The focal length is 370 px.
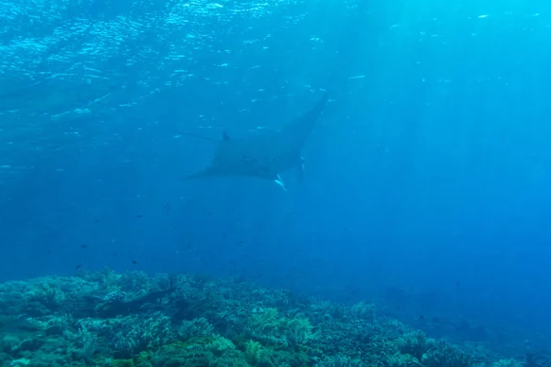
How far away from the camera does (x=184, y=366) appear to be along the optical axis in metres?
5.68

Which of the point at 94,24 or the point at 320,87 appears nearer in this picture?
the point at 94,24

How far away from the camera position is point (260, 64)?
2364 cm

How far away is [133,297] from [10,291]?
5.32 metres

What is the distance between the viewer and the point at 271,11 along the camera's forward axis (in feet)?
62.1

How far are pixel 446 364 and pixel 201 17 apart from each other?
17532 millimetres

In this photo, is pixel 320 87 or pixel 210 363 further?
pixel 320 87

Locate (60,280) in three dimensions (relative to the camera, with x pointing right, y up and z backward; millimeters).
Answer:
(-8448, -3806, -14763)

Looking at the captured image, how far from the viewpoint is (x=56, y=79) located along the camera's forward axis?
2086 cm

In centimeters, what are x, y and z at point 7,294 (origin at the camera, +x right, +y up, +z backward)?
(-835, -346, -1172)

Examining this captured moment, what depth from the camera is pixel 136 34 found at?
18796mm

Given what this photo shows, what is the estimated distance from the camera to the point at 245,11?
1856cm

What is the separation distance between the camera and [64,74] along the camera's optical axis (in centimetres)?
2054

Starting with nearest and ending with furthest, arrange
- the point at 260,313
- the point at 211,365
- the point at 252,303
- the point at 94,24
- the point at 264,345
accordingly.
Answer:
the point at 211,365, the point at 264,345, the point at 260,313, the point at 252,303, the point at 94,24

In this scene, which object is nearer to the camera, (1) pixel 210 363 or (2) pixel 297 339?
(1) pixel 210 363

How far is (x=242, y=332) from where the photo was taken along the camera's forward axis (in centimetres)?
812

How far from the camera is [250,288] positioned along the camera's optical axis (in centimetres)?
1656

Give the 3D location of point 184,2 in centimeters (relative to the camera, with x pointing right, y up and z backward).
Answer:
(-416, 826, -1704)

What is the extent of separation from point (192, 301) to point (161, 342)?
2.87 m

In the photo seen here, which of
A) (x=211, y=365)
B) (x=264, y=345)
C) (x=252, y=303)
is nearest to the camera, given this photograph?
(x=211, y=365)

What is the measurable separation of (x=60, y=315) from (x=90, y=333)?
7.70ft

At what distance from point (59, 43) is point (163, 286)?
1315cm

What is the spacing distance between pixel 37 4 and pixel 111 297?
502 inches
